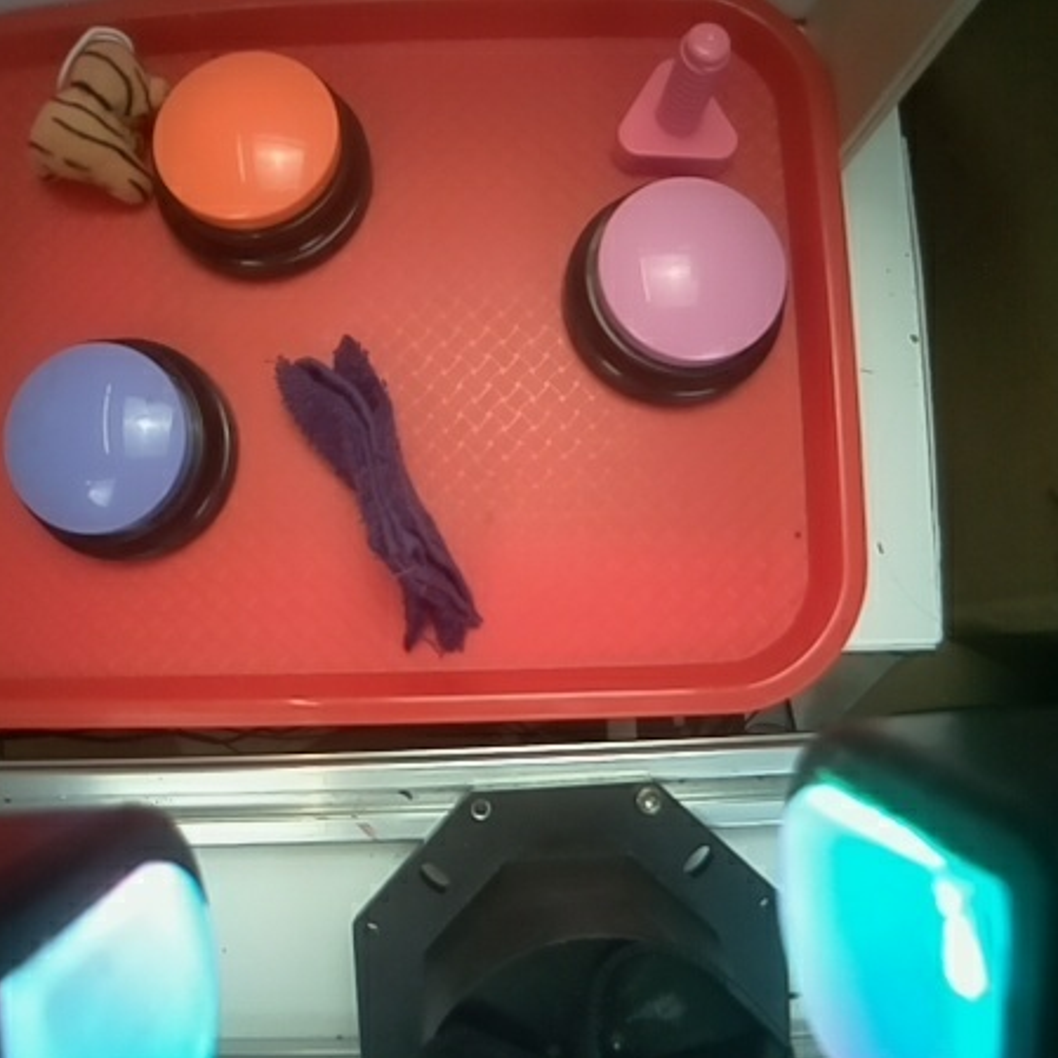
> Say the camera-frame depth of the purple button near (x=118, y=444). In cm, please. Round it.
about 26 cm
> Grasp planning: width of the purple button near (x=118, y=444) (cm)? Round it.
about 7 cm
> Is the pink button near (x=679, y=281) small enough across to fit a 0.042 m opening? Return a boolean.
false
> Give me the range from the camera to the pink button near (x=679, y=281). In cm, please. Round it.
about 27 cm
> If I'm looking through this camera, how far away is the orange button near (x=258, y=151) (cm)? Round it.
about 26 cm
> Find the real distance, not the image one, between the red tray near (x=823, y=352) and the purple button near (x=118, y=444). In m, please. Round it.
about 0.26 m
